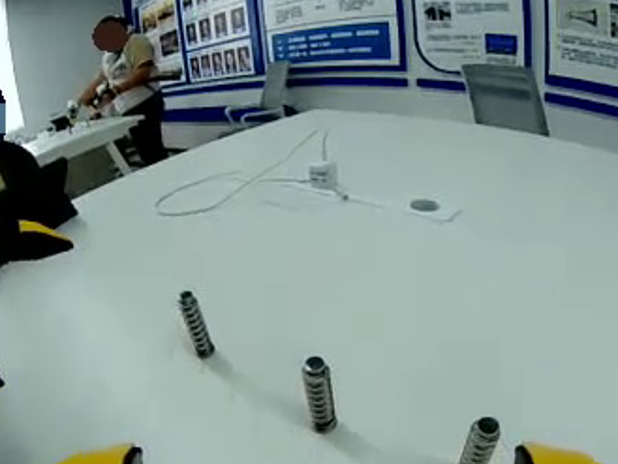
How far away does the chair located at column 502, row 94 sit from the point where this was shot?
The range from the camera to the chair located at column 502, row 94 is 134.0 cm.
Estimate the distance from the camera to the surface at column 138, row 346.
The surface at column 138, row 346 appears at a camera distance of 32.3 cm.
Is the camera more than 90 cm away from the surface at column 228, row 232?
No.
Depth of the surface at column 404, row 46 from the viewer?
The camera is separated from the surface at column 404, row 46 by 217.9 cm.
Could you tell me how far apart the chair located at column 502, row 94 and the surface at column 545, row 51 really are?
The distance from the chair located at column 502, row 94 to the surface at column 545, row 51 is 68.8 cm.
